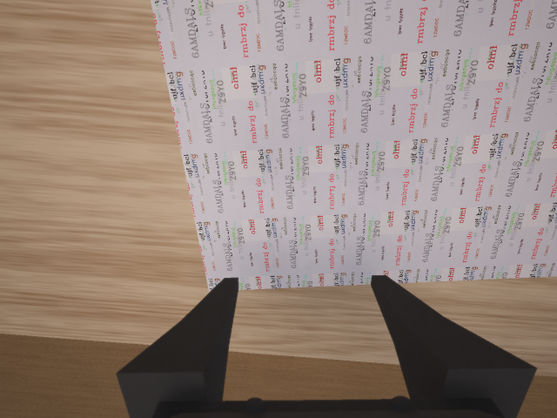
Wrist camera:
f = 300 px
**Check whether the distance from the camera to the point at 33,221 exceeds 0.1 m.
(1) No (2) Yes**
(2) Yes

**Tell me how far into the scene the point at 315,5 sits, measured from the camera.
(1) 0.165 m (2) 0.098 m**
(1) 0.165 m

**How much distance lies between the point at 200,23 and the point at 446,101, point to point?
(1) 0.104 m (2) 0.154 m**
(2) 0.154 m

